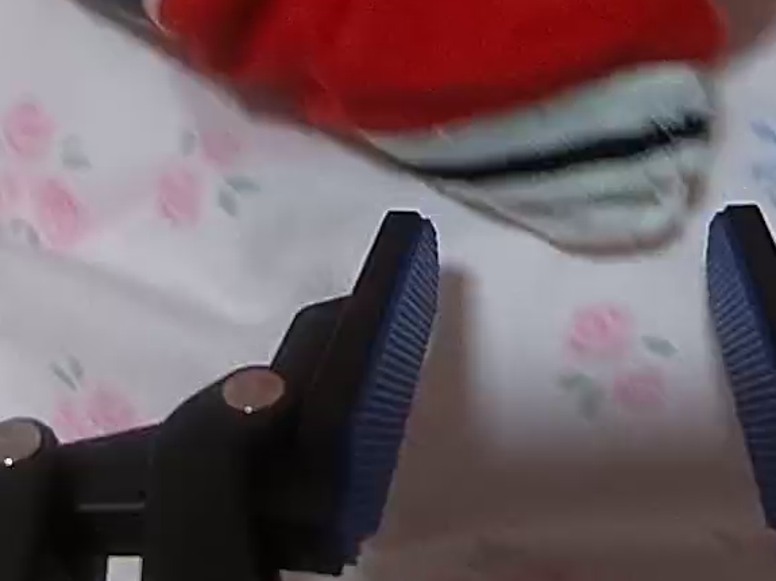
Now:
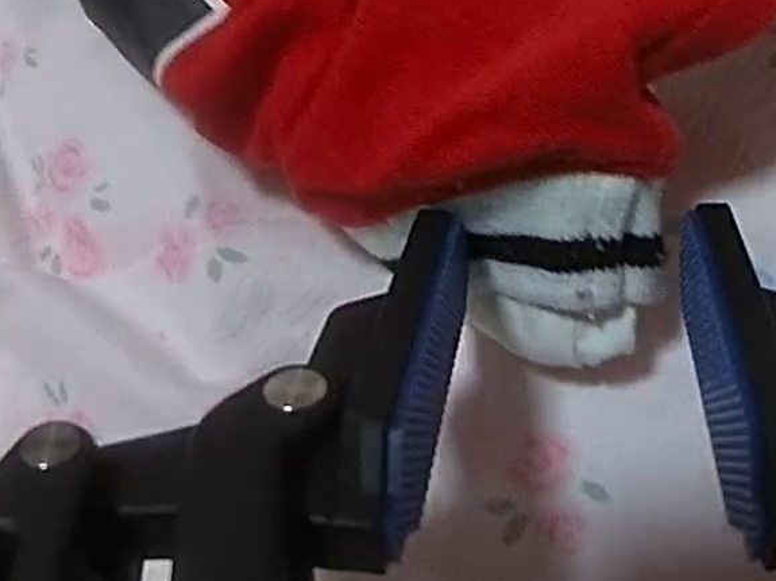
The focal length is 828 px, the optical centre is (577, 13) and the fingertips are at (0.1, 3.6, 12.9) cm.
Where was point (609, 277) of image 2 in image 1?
[668, 154]
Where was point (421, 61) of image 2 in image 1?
out of view
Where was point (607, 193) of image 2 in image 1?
[668, 81]
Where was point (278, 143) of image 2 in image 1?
[312, 55]
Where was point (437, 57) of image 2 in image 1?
out of view
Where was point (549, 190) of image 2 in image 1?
[616, 84]
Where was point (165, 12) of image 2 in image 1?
out of view
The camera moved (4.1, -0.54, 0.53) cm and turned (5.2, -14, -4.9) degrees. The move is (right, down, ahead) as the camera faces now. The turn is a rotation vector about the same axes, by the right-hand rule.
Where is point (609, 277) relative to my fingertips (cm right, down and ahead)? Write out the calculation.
In image 1: (668, 154)
Lens distortion: small
Corrected for the turn = (668, 154) rotated by (-5.2, 14, 4.9) degrees = (870, 261)
Disparity in x = 870 - 609 = 261 px
Pixels from centre = 870 - 577 = 293 px
Depth = (focal length * move right - pixels from centre * move ahead) / disparity = (828 * 4.1 - 293 * 0.53) / 261 = (3394.8 - 155.29) / 261 = 3239.51 / 261 = 12.4 cm
Right of the camera = (x - centre x) * depth / focal length = (609 - 577) * 12.4 / 828 = 0.5 cm
Down from the camera = (y - centre y) * depth / focal length = (277 - 13) * 12.4 / 828 = 4.0 cm
Offset = (right, down, depth) - fingertips = (0.5, 4.0, 12.4) - (0.1, 3.6, 12.9) = (0.4, 0.4, -0.5) cm
Is that point where the fingertips would close? yes
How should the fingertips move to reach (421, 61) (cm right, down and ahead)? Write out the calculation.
In image 1: out of view, so can't triangulate
Depth by eye ~ 13.8 cm
Right of the camera = (x - centre x) * depth / focal length = (421 - 577) * 13.8 / 828 = -2.6 cm
Down from the camera = (y - centre y) * depth / focal length = (61 - 13) * 13.8 / 828 = 0.8 cm
Offset = (right, down, depth) - fingertips = (-2.6, 0.8, 13.8) - (0.1, 3.6, 12.9) = (-2.7, -2.8, 0.9) cm
Is that point where the fingertips would close? no
